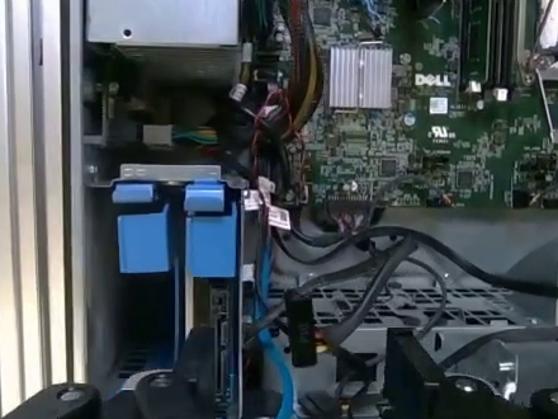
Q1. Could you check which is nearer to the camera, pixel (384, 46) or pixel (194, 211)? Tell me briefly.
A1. Pixel (194, 211).

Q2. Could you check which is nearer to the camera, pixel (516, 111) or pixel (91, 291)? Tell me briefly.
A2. Pixel (91, 291).

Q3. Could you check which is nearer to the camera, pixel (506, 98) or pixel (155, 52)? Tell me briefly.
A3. Pixel (155, 52).

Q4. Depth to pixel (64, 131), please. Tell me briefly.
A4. Maybe 20.3 cm.

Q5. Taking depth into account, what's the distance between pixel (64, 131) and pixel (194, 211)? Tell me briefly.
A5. I get 6.3 cm.

